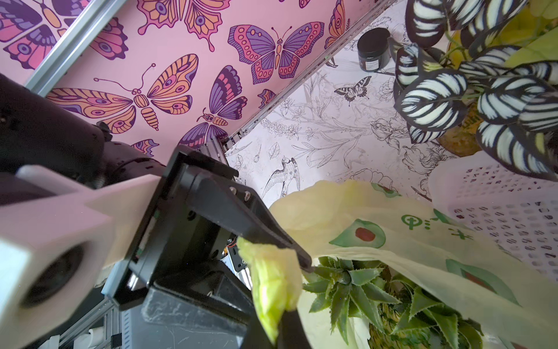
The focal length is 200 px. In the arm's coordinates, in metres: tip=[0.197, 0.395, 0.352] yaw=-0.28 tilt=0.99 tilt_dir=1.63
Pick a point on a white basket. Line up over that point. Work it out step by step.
White basket: at (504, 204)
Going straight down, the gripper lands at: (336, 278)
Offset right in the picture: about 0.235 m
Offset up in the picture: about 0.097 m
Picture right, in the arm's axes = (cos(yaw), sin(yaw)) = (cos(-0.28), sin(-0.28)) = (0.961, -0.276)
Picture up, in the arm's axes = (-sin(yaw), cos(yaw)) = (0.276, 0.961)
Move = offset right * picture right + offset up * picture up = 0.235 * (0.961, -0.276) + 0.097 * (0.276, 0.961) = (0.253, 0.028) m
New position = tip + move = (0.197, 0.395) + (0.253, 0.028) = (0.450, 0.423) m
Length of the move = sqrt(0.253^2 + 0.028^2) = 0.255 m
Lined up before moving (within 0.02 m)? 0.255 >= 0.02, so no
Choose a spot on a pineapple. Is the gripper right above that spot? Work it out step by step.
Pineapple: at (355, 287)
Going straight down, the gripper lands at: (336, 278)
Offset right in the picture: about 0.018 m
Offset up in the picture: about -0.008 m
Picture right, in the arm's axes = (cos(yaw), sin(yaw)) = (cos(-0.28), sin(-0.28)) = (0.961, -0.276)
Picture up, in the arm's axes = (-sin(yaw), cos(yaw)) = (0.276, 0.961)
Move = offset right * picture right + offset up * picture up = 0.018 * (0.961, -0.276) + (-0.008) * (0.276, 0.961) = (0.015, -0.013) m
New position = tip + move = (0.197, 0.395) + (0.015, -0.013) = (0.212, 0.382) m
Length of the move = sqrt(0.015^2 + (-0.013)^2) = 0.01985 m
Lined up (within 0.02 m)? 0.01985 < 0.02, so yes
